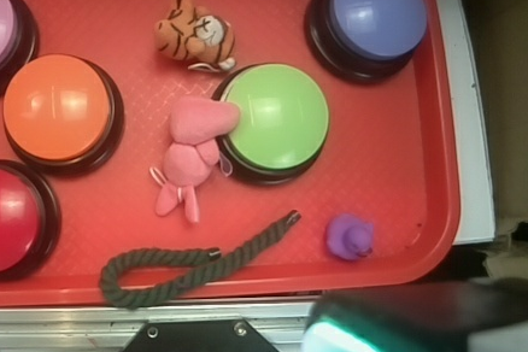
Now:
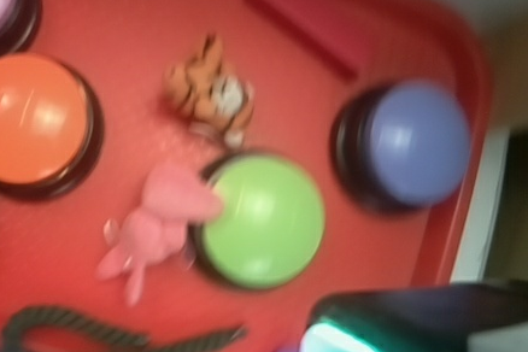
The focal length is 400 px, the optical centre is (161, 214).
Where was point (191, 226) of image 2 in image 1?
[219, 143]
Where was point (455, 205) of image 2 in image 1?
[431, 50]
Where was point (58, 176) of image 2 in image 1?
[100, 143]
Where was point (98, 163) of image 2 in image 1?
[126, 125]
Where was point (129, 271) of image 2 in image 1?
[183, 197]
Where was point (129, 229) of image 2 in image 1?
[171, 163]
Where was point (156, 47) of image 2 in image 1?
[137, 17]
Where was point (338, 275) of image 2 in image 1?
[355, 146]
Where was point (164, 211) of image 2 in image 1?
[194, 138]
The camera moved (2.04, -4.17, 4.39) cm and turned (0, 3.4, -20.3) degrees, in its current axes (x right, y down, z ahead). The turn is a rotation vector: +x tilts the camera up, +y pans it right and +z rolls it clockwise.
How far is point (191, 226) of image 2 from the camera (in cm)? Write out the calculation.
Match in image 1: (219, 143)
Lens distortion: small
Without the rotation = (219, 143) rotated by (0, -3.4, 20.3) degrees = (216, 164)
Disparity in y = 164 − 226 = -62 px
Pixels from centre = 164 − 214 = -50 px
Depth = (focal length × move down − pixels from centre × move ahead) ÷ disparity = (400 × (-4.17) − (-50) × 4.39) ÷ (-62) = (-1668 − (-219.5)) ÷ (-62) = -1448.5 ÷ (-62) = 23.4 cm
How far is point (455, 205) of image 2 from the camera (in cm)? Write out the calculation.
Match in image 1: (431, 50)
Lens distortion: too large to triangulate
Depth by eye ≈ 26.0 cm
